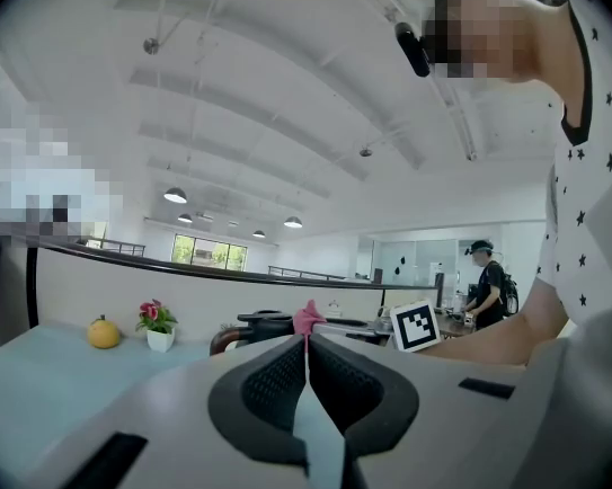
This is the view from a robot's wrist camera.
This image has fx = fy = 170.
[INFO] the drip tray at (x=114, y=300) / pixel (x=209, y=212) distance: Not in view.
[INFO] cloth in frame: 1.
[INFO] measured depth of pixel (x=366, y=276): 17.8 feet.
